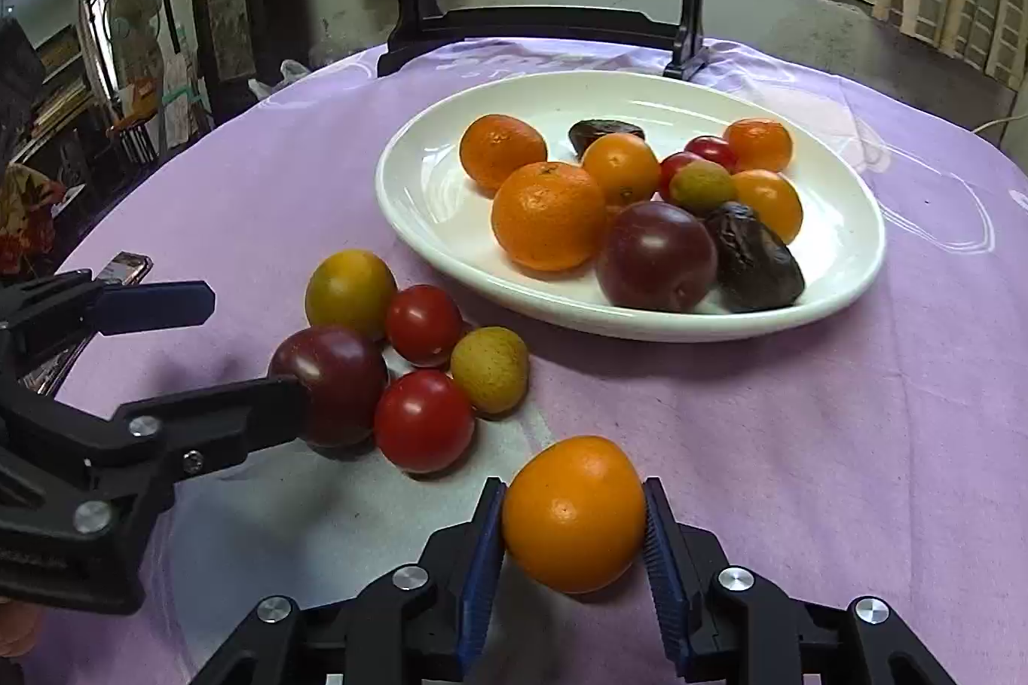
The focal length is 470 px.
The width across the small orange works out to three centimetres.
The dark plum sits twelve centimetres from the camera.
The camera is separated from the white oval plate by fifteen centimetres.
